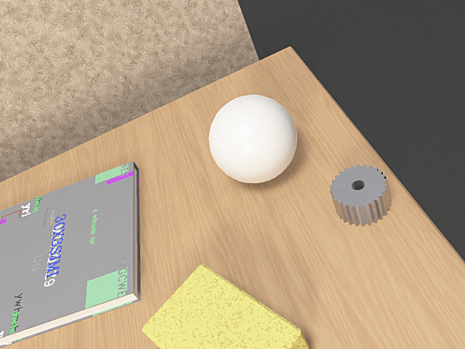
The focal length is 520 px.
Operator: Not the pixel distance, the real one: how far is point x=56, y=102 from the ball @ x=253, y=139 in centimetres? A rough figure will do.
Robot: 62
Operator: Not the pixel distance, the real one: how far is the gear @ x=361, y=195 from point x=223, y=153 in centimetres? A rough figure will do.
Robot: 10
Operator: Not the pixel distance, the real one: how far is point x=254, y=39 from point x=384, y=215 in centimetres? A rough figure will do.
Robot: 169
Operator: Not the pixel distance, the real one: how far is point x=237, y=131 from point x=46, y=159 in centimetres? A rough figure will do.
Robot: 68
